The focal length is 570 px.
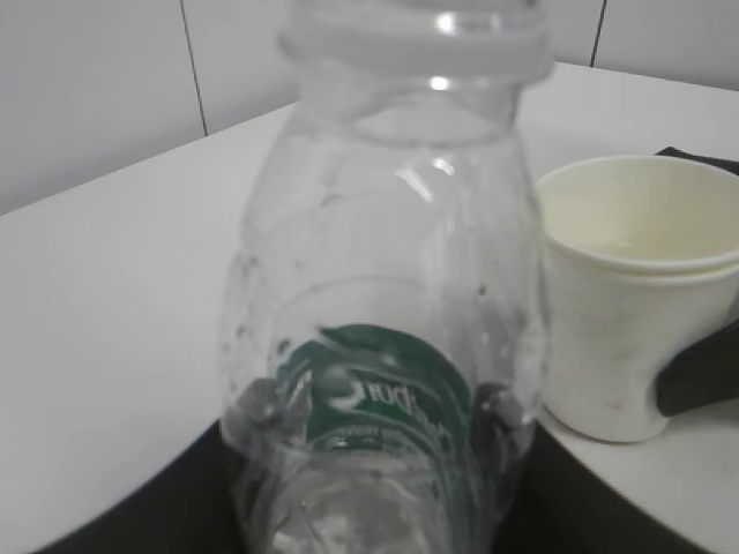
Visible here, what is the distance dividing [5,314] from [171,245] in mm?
87

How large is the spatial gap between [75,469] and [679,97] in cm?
57.1

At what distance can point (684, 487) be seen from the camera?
18.8 centimetres

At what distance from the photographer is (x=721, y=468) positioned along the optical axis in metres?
0.194

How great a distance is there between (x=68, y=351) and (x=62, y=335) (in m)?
0.013

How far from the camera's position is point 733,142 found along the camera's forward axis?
1.451ft

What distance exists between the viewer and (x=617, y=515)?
7.5 cm

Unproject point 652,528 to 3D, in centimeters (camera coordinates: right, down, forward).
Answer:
(3.6, 3.4, 7.2)

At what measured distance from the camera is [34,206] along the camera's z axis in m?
0.375

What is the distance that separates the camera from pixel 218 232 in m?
0.337

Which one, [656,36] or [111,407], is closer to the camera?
[111,407]

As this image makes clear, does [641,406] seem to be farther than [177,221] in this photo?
No

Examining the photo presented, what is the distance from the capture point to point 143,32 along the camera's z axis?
0.415 m

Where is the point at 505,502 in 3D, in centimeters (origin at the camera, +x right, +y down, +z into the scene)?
(2.2, 4.1, 9.5)

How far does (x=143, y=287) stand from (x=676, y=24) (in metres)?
0.570

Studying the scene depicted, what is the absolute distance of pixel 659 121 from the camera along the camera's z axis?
0.486 metres

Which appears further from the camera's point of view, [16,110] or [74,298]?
[16,110]

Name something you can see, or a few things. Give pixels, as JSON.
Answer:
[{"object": "cup", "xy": [629, 313]}]
